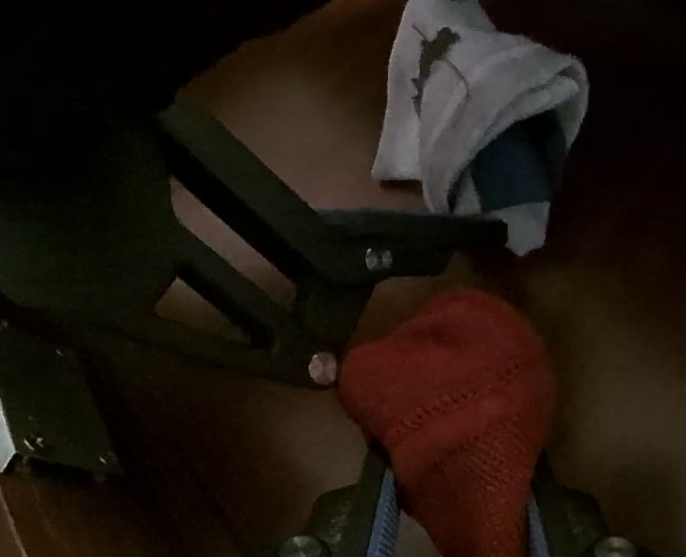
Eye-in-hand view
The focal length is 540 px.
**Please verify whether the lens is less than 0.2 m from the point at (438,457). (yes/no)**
Yes

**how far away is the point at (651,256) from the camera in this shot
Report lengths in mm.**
144 mm

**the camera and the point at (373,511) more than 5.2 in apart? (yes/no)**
No

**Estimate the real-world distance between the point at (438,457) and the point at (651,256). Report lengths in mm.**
97 mm

